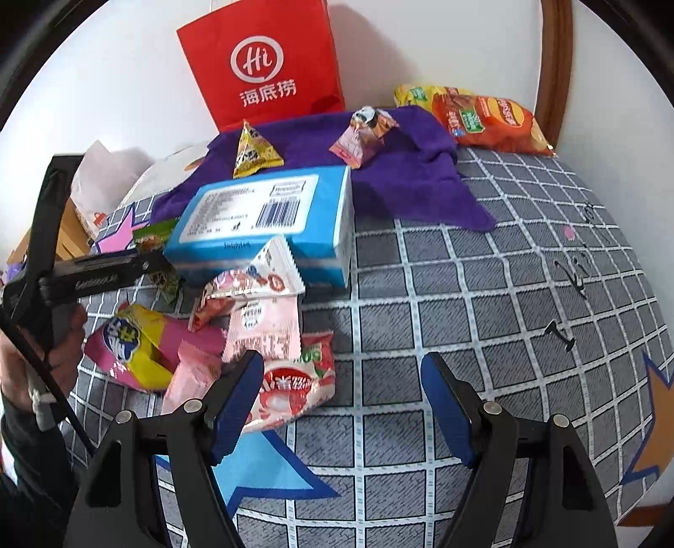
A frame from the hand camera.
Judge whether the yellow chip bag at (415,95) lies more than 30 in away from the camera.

No

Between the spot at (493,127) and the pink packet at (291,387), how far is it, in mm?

It's about 399 mm.

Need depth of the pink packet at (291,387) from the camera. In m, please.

That's 0.145 m.

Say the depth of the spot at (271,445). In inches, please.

5.5 in or so.

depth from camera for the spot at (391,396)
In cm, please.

That's 15.0 cm.

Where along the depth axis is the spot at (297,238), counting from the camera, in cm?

I'd say 16.1 cm.

